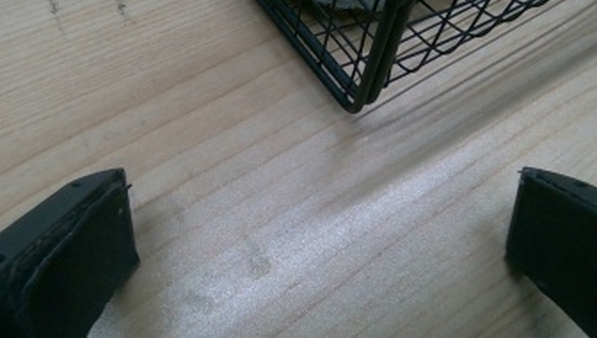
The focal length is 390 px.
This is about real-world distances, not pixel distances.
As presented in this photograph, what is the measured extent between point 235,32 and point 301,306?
90 mm

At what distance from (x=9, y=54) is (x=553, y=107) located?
0.17 metres

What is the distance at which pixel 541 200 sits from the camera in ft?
0.26

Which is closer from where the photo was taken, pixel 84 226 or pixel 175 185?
pixel 84 226

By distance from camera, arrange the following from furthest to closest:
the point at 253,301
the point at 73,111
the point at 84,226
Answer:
the point at 73,111, the point at 253,301, the point at 84,226

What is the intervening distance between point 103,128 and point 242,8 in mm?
63

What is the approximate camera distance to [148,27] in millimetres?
129

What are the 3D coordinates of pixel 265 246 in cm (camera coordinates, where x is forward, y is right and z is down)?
(9.9, -0.9, 2.0)

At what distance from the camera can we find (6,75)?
11.8cm

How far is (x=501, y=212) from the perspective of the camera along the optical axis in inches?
4.16

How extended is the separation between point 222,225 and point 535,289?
0.08 m

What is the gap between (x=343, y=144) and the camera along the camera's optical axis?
112 millimetres

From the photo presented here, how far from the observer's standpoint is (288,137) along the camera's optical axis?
0.369ft

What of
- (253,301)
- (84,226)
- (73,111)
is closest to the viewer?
(84,226)

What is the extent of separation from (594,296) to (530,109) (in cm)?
6.6

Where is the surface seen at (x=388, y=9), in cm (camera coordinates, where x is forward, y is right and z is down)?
(7.4, 1.7, -3.0)

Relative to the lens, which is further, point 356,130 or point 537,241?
point 356,130

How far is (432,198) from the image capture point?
0.349 feet

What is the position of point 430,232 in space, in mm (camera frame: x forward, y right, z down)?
(102, 34, 16)

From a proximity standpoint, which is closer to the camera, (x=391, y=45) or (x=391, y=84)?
(x=391, y=45)

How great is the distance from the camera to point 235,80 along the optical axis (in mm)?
120

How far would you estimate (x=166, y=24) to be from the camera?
130mm

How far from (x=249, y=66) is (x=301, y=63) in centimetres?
1.7
